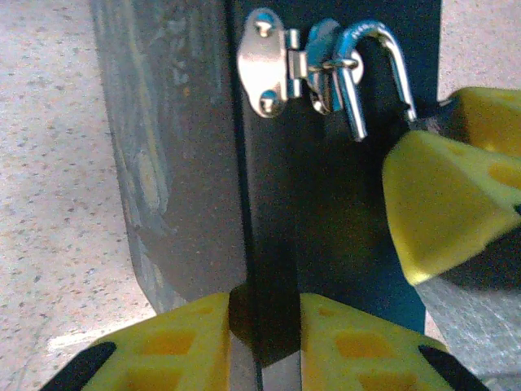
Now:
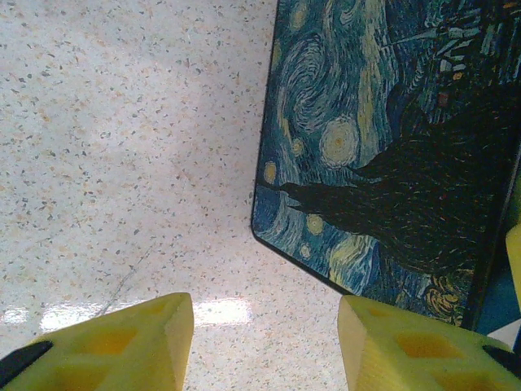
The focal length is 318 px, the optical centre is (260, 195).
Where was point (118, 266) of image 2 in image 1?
[26, 319]
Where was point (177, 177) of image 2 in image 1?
[70, 210]
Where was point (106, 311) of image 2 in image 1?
[27, 368]
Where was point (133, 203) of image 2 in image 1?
[23, 249]
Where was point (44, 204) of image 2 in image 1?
out of view
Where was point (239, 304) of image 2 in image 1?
hidden
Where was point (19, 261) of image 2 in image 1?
out of view
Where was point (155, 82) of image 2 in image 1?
[7, 113]
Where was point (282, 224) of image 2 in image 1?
moved
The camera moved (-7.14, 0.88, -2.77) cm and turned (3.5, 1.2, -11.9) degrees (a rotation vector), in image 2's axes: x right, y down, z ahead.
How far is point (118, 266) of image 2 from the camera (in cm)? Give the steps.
Same point in image 1: (26, 319)
Lens distortion: small
Corrected for the turn = (26, 319) rotated by (-3.5, -1.2, 11.9) degrees = (-13, 290)
Disparity in x = -13 - 118 = -131 px
Pixels from centre = -13 - 260 = -273 px
Depth = (focal length × move right - pixels from centre × move ahead) / disparity = (318 × (-7.14) - (-273) × (-2.77)) / (-131) = (-2270.52 - 756.21) / (-131) = -3026.73 / (-131) = 23.1 cm
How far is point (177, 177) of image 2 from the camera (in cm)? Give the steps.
Same point in image 1: (70, 210)
Lens distortion: small
Corrected for the turn = (70, 210) rotated by (-3.5, -1.2, 11.9) degrees = (60, 189)
Disparity in x = 60 - 177 = -117 px
Pixels from centre = 60 - 260 = -200 px
Depth = (focal length × move right - pixels from centre × move ahead) / disparity = (318 × (-7.14) - (-200) × (-2.77)) / (-117) = (-2270.52 - 554) / (-117) = -2824.52 / (-117) = 24.1 cm
